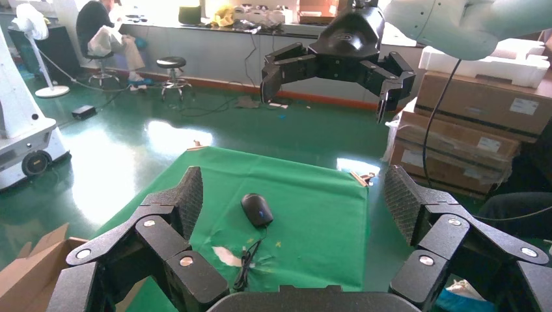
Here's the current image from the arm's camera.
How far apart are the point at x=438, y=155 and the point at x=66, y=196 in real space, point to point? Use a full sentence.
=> The direct distance between the point at x=438, y=155 and the point at x=66, y=196 works out to 2.41 m.
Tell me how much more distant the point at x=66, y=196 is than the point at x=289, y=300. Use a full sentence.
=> The point at x=66, y=196 is more remote from the camera than the point at x=289, y=300 by 1.71 m.
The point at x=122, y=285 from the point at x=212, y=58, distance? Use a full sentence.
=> The segment joining the point at x=122, y=285 and the point at x=212, y=58 has a length of 3.45 m.
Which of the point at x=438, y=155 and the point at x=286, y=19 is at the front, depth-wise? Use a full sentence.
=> When the point at x=438, y=155 and the point at x=286, y=19 are compared by distance to the camera, the closer is the point at x=438, y=155.
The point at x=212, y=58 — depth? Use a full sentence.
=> Measured from the camera, the point at x=212, y=58 is 3.26 m away.
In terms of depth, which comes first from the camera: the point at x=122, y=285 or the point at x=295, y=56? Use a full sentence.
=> Of the point at x=122, y=285 and the point at x=295, y=56, the shallower in depth is the point at x=122, y=285.
